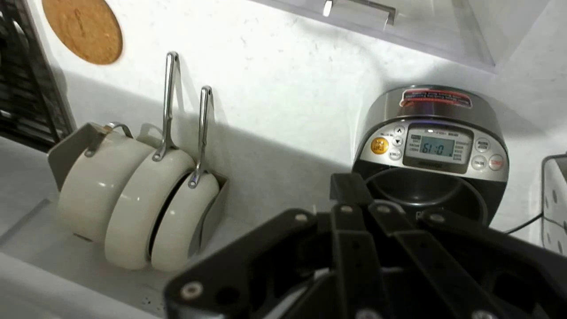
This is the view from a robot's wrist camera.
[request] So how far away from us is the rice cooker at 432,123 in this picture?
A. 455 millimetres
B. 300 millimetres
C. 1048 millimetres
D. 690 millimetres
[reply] A
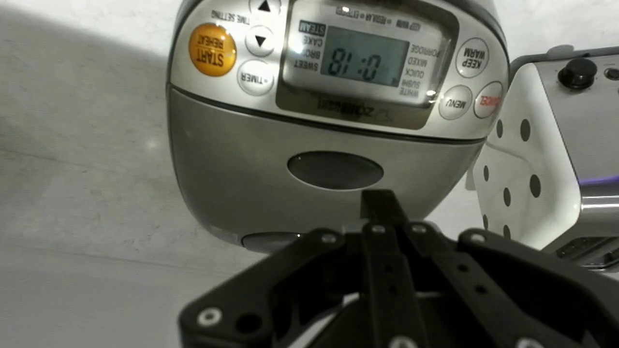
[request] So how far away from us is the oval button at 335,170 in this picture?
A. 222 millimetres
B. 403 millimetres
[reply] A
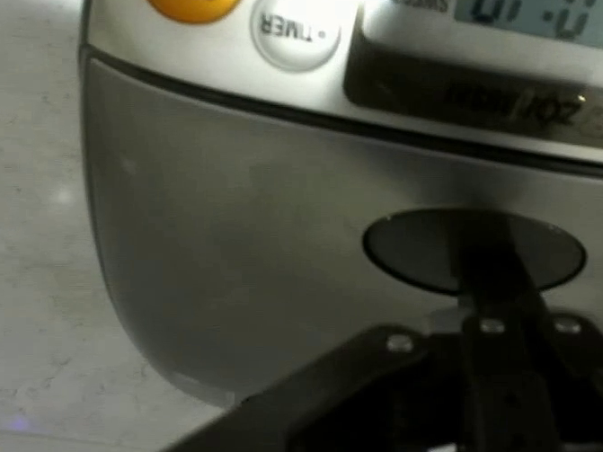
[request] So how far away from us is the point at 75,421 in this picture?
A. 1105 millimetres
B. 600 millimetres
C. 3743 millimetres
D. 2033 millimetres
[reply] B
